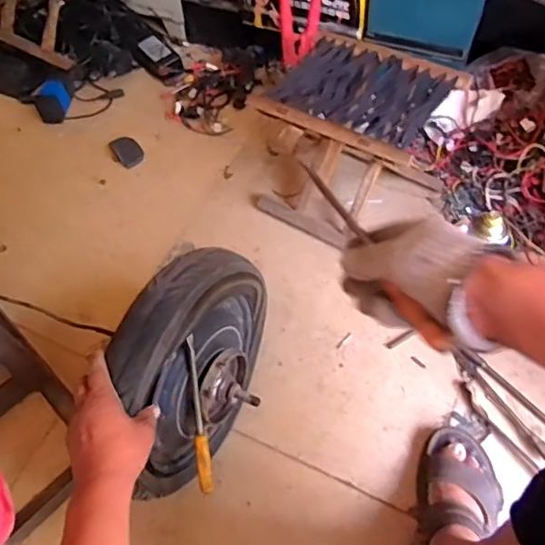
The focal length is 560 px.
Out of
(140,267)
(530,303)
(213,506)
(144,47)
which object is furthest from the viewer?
(144,47)

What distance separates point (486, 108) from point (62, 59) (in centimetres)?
103.7

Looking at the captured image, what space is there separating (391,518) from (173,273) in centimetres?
50.3

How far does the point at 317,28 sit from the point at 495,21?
0.405 meters

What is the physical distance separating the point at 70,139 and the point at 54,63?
220mm

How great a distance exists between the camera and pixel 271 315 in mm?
1063

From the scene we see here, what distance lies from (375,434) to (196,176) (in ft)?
2.203

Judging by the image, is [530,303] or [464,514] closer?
[530,303]

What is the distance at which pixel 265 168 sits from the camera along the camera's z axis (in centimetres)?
126.0

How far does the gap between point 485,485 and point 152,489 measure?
1.583ft

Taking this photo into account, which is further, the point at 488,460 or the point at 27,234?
the point at 27,234

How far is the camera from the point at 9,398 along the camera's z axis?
96.3cm

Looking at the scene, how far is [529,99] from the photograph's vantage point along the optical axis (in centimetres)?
120.9

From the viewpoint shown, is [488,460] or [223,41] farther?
[223,41]

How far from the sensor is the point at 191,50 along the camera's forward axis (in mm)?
1507

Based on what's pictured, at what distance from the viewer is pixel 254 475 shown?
909 mm

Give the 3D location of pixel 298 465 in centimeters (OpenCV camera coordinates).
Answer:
(4.0, 30.5, 91.5)

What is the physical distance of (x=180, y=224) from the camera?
3.904 feet

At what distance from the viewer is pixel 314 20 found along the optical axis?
1196 millimetres

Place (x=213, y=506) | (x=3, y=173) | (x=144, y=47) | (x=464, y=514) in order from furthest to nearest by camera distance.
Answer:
(x=144, y=47) > (x=3, y=173) > (x=213, y=506) > (x=464, y=514)

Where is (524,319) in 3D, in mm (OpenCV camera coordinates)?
(167, 30, 379)

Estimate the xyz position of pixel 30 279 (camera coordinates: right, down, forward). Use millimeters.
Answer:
(-479, 12, 1096)

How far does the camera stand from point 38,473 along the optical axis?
928mm
